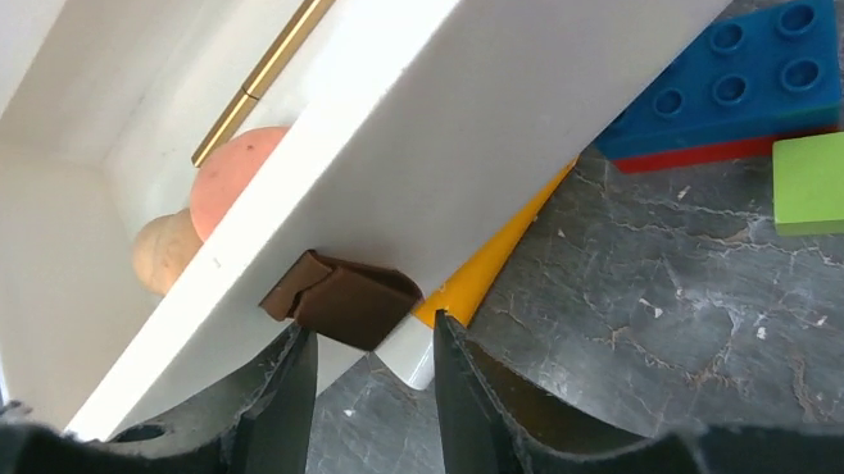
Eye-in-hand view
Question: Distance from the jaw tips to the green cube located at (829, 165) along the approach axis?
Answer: 3.6 cm forward.

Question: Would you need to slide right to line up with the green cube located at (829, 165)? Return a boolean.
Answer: True

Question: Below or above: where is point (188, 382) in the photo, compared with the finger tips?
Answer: Below.

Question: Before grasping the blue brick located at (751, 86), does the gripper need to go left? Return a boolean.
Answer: False

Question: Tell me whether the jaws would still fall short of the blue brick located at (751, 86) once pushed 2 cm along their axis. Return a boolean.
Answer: True

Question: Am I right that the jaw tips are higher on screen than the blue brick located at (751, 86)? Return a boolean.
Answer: False.

